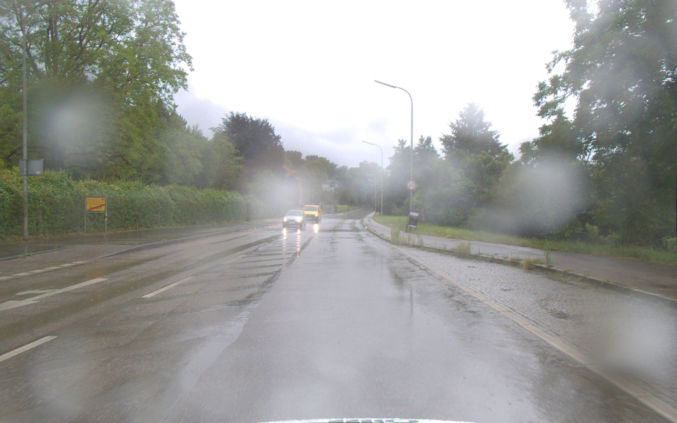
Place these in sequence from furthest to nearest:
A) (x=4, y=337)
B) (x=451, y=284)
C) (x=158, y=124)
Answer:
(x=158, y=124)
(x=451, y=284)
(x=4, y=337)

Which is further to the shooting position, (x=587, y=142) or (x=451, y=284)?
(x=587, y=142)

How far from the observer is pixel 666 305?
31.6ft

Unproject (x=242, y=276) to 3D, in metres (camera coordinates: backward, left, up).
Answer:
(-12.17, 2.17, -1.40)

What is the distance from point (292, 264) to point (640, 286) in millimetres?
8146

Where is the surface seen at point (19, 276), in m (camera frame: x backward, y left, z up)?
(-11.33, 6.46, -1.31)

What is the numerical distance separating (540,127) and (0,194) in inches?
805

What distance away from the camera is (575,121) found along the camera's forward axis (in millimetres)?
20985

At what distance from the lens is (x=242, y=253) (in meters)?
18.0

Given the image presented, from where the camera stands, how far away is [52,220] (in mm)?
23261

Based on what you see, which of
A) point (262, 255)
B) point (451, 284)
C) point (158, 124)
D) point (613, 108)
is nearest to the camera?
point (451, 284)

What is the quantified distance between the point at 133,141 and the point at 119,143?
24.1 feet

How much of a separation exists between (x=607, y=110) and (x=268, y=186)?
1968 inches

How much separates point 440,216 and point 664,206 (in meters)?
24.0

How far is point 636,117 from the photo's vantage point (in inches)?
744

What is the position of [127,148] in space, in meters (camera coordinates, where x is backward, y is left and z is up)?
(-36.71, 13.99, 3.68)

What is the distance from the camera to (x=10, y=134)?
33.9 metres

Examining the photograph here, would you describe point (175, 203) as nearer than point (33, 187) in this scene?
No

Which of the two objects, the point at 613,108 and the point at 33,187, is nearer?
the point at 613,108

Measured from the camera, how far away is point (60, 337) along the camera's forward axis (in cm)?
643

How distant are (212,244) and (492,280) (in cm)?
1278

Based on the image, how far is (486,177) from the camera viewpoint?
113ft

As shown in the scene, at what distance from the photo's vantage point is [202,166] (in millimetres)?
41493
